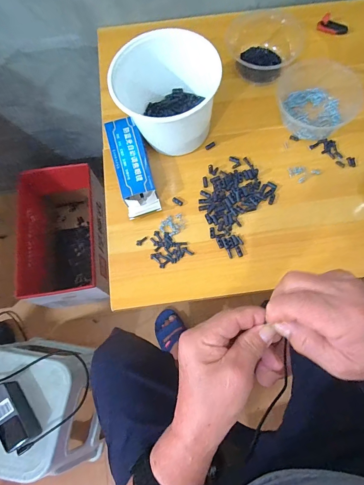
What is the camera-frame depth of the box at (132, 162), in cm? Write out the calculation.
Opposite edges: (119, 118), (144, 214)
Physical size across the view ≈ 17.0 cm
Size in pixels = √((144 − 119)² + (214 − 118)²) = 99 px
Focal length ≈ 300 px
Distance from the camera = focal length × physical size ÷ size in pixels = 300 × 17.0 ÷ 99 = 51.5 cm
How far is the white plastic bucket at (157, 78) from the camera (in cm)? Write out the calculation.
Opposite edges: (166, 28), (166, 155)
Physical size across the view ≈ 21.2 cm
Size in pixels = 155 − 28 = 127 px
Distance from the camera = focal length × physical size ÷ size in pixels = 300 × 21.2 ÷ 127 = 50.1 cm
